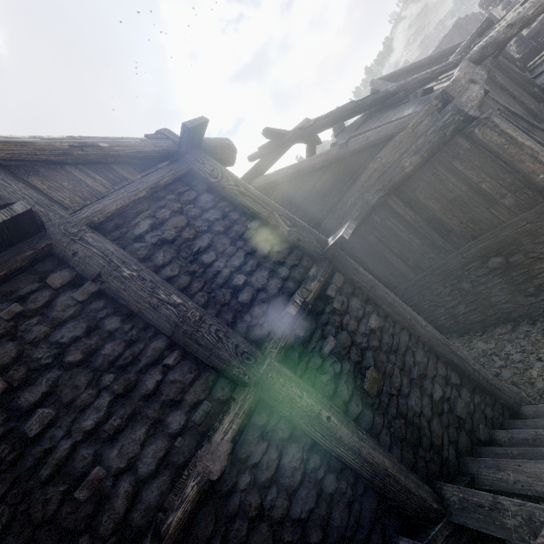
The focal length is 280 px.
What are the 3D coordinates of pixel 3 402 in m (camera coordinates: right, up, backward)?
(-2.32, -1.13, -2.40)

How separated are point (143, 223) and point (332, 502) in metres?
4.04

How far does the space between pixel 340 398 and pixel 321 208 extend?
5.77 metres

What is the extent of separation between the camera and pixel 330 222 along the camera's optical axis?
8175 mm

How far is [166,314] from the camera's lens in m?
3.13

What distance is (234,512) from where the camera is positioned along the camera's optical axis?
261cm

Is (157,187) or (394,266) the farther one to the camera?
(394,266)

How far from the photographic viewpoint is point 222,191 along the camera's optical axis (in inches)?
182

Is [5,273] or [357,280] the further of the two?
[357,280]

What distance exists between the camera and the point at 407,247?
7.15 m

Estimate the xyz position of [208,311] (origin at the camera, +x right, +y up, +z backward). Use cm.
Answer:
(-79, -50, -350)

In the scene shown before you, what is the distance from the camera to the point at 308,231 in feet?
15.4

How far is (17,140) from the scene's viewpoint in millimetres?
3507

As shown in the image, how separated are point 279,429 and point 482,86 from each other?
8.55m

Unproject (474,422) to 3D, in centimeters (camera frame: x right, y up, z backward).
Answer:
(329, -245, -450)

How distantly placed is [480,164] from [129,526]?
737 centimetres

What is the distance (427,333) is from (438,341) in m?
0.27

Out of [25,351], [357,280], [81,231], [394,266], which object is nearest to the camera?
[25,351]

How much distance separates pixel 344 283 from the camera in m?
4.70

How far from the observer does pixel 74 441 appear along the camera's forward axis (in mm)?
2445

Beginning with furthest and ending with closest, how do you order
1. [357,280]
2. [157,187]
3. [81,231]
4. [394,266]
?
[394,266] > [357,280] > [157,187] > [81,231]

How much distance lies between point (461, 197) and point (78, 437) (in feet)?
23.9

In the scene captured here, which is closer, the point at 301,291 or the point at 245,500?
the point at 245,500
